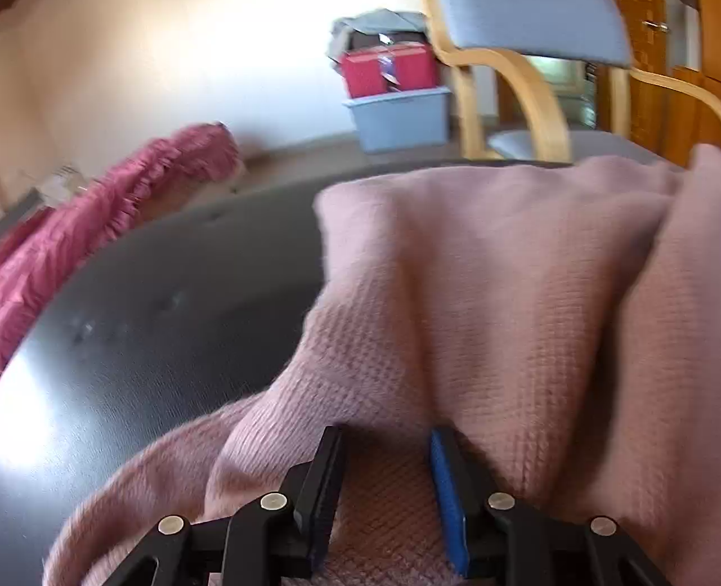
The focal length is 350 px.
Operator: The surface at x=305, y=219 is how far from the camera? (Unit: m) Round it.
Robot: The depth is 0.28 m.
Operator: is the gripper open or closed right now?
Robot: it's open, with a gap between the two fingers.
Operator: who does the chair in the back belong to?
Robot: i can't tell who owns it from the photo.
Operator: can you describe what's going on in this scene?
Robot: a two-fingered gripper is reaching toward a bunched-up pink knit fabric on a dark, shiny surface. behind it there's a chair with a light wood frame and some stacked containers near a pale wall. a brighter pink, ruffled-looking thing is off to the left.
